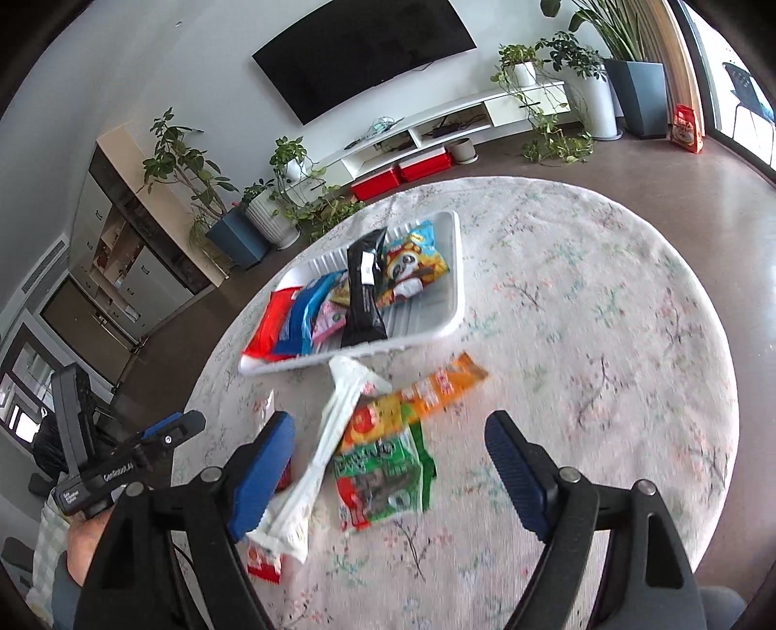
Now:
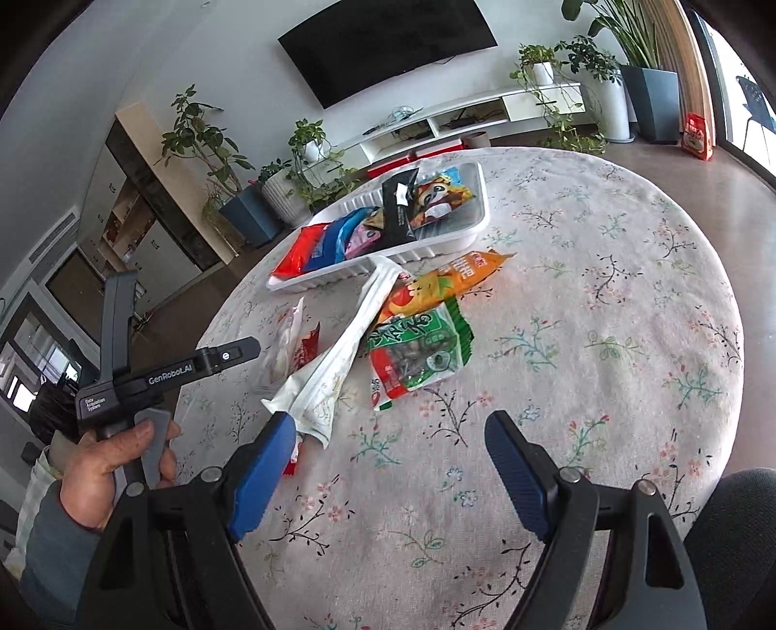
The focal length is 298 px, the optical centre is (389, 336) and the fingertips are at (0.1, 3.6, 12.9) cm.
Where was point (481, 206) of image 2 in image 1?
[454, 288]
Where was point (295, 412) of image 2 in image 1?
[271, 537]
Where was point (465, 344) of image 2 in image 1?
[427, 485]
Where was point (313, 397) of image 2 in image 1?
[285, 528]
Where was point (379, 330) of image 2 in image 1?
[344, 455]
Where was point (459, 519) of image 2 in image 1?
out of view
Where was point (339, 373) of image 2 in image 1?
[307, 504]
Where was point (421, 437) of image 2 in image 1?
[385, 565]
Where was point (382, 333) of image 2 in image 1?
[347, 460]
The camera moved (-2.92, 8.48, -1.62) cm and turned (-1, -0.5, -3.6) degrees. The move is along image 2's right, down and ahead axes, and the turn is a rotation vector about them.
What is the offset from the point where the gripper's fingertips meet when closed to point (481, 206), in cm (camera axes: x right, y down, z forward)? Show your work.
In image 1: (454, 288)
Lens distortion: too large to triangulate
Depth by eye ≈ 25.3 cm
Right of the camera ≈ 8.7 cm
Down from the camera ≈ -12.3 cm
Offset = (right, down, depth) − fingertips = (8.7, -12.3, 25.3) − (0.1, 3.6, 12.9) = (8.6, -15.9, 12.4) cm
Is that point where the fingertips would close? no
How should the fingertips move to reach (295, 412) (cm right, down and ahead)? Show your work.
In image 1: (271, 537)
Lens distortion: too large to triangulate
Depth by eye ≈ 18.2 cm
Right of the camera ≈ -6.1 cm
Down from the camera ≈ 4.9 cm
Offset = (right, down, depth) − fingertips = (-6.1, 4.9, 18.2) − (0.1, 3.6, 12.9) = (-6.2, 1.3, 5.3) cm
Is that point where the fingertips would close? no
